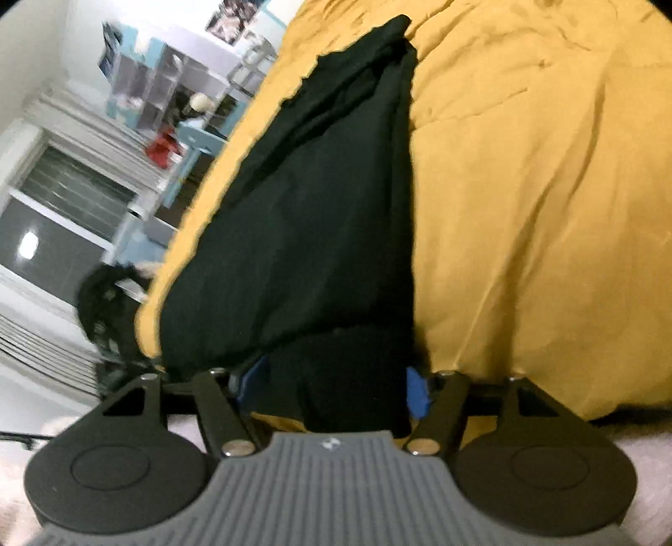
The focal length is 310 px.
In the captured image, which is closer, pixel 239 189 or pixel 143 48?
pixel 239 189

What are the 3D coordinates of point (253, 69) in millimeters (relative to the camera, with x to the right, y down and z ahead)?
(-517, -1366, 1636)

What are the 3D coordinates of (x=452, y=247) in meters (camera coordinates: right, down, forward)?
(0.048, -0.014, 0.123)

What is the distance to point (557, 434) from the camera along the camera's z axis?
53 mm

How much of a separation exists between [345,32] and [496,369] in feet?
3.476

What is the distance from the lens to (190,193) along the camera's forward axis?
279.9 centimetres

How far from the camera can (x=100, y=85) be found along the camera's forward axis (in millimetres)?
1982

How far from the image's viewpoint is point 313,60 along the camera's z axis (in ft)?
3.136

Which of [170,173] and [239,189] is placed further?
[170,173]

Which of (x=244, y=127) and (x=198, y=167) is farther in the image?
(x=198, y=167)

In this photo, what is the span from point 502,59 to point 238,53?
8.373ft

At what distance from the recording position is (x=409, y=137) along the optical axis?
0.173 metres

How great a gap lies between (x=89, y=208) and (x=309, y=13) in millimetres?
2607

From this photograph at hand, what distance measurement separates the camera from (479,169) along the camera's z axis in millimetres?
118

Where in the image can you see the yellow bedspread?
[546, 210]

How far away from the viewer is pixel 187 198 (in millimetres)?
2768

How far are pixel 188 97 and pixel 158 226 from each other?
4.134 feet

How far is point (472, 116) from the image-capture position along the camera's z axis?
0.134 metres
